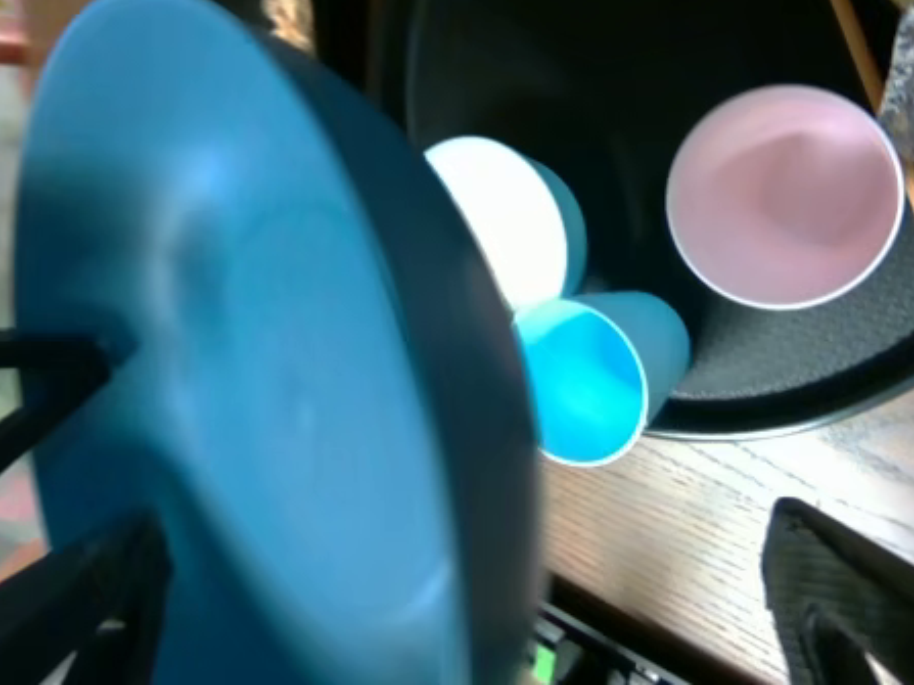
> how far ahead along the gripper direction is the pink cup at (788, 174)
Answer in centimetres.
16.7
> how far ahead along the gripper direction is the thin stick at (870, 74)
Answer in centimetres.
21.6
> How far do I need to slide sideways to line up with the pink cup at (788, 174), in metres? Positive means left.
-0.115
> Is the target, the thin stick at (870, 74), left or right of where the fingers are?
right
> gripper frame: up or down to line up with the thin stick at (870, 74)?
up
